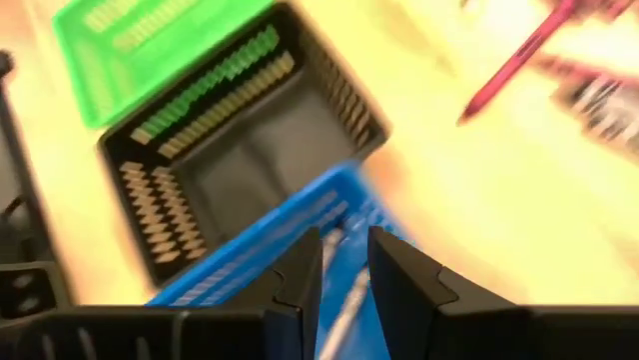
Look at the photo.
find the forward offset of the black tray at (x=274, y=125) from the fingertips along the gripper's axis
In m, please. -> ~0.14 metres
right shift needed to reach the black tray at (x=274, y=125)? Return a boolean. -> false
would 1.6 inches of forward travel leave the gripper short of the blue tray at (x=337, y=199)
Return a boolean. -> true
